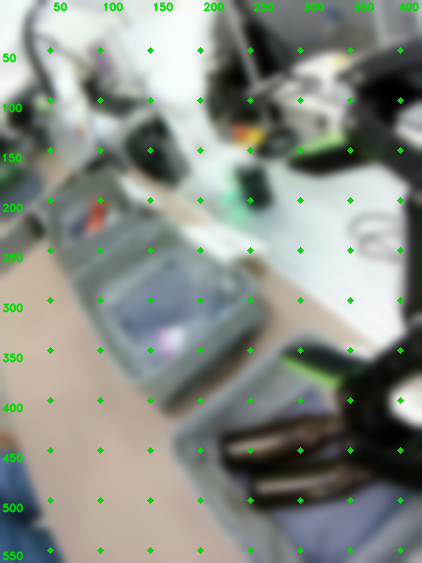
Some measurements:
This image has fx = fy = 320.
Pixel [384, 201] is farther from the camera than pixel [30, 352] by 10.2 cm.
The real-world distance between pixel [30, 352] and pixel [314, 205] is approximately 78.9 cm.
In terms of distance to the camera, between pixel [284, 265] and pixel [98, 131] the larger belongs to pixel [98, 131].
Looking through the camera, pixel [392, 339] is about 53.3 cm away.
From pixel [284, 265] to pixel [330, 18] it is 303.3 cm.
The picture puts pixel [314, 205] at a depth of 80.0 cm.
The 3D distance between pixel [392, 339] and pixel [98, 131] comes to 175.0 cm.
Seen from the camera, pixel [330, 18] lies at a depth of 215.9 cm.
